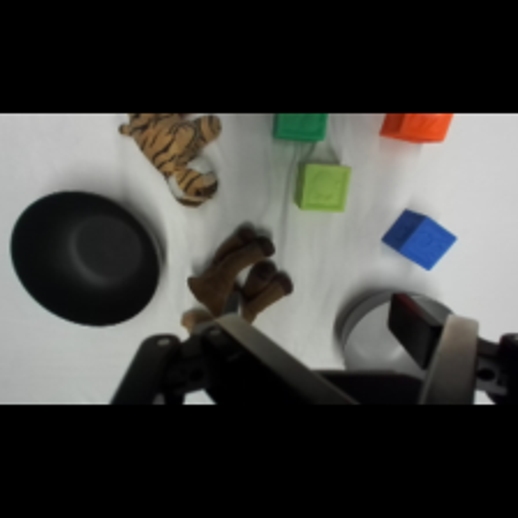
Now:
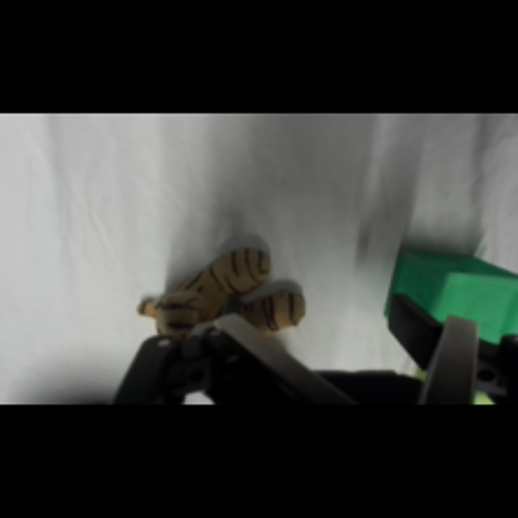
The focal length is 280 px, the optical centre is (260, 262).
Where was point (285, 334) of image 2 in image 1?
[213, 151]
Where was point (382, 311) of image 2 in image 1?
[270, 133]
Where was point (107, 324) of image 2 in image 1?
[100, 145]
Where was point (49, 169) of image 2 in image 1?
out of view
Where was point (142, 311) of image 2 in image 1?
[122, 132]
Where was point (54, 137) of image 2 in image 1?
out of view
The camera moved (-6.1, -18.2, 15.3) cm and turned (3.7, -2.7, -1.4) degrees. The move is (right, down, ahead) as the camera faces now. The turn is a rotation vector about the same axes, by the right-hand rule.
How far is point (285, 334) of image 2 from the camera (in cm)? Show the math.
Match in image 1: (213, 151)
Lens distortion: small
Corrected for the turn = (213, 151) rotated by (-3.7, 2.7, 1.4) degrees = (230, 171)
Disparity in y = 171 - 334 = -163 px
Pixels from centre = 171 - 262 = -91 px
Depth = (focal length * move down - pixels from centre * move ahead) / disparity = (280 * (-18.2) - (-91) * 15.3) / (-163) = (-5096 - (-1392.3)) / (-163) = -3703.7 / (-163) = 22.7 cm
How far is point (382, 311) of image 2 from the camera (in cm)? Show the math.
Match in image 1: (270, 133)
Lens distortion: small
Corrected for the turn = (270, 133) rotated by (-3.7, 2.7, 1.4) degrees = (286, 154)
Disparity in y = 154 - 311 = -157 px
Pixels from centre = 154 - 262 = -108 px
Depth = (focal length * move down - pixels from centre * move ahead) / disparity = (280 * (-18.2) - (-108) * 15.3) / (-157) = (-5096 - (-1652.4)) / (-157) = -3443.6 / (-157) = 21.9 cm
